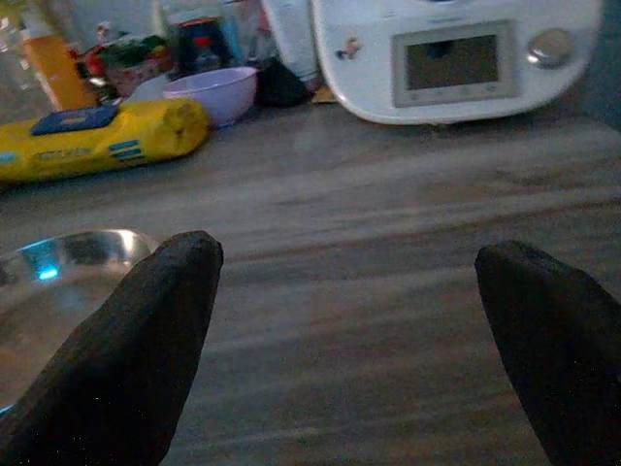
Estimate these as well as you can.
Please compute the straight-line distance between the surface at (211, 30) and the surface at (594, 122).
[A] 1086 mm [B] 2169 mm [C] 544 mm
C
Say how far the surface at (36, 107) is from the surface at (587, 362).
[A] 864 mm [B] 1379 mm
A
What's the as-the-crow-flies distance from the surface at (385, 55) to the surface at (136, 270)?
[A] 258 mm [B] 394 mm
B
Range to the surface at (136, 270)?
[A] 76 mm [B] 452 mm [C] 138 mm [D] 250 mm
A
closer to camera: the surface at (587, 362) or the surface at (385, 55)?
[A] the surface at (385, 55) [B] the surface at (587, 362)
B
Depth check: which is nearer the camera, the surface at (594, 122) or the surface at (36, 107)?
[A] the surface at (36, 107) [B] the surface at (594, 122)
B
Along the viewing direction, how far away is the surface at (211, 30)?
[A] 627 mm [B] 345 mm [C] 189 mm
A
